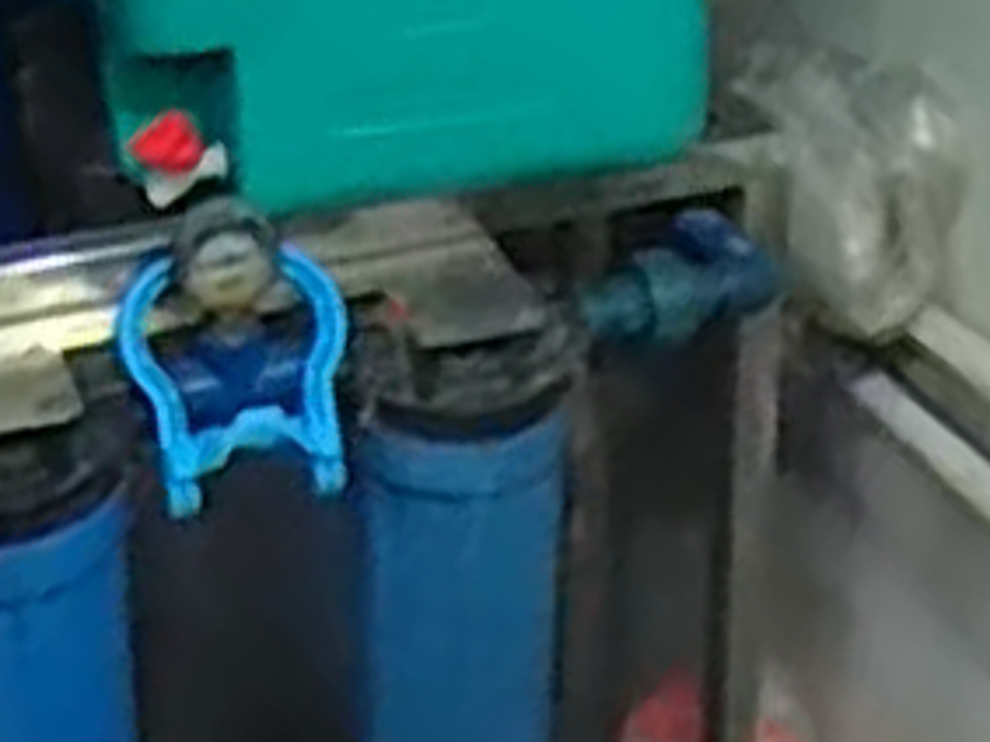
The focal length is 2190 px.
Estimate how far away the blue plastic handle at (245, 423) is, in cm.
111.4
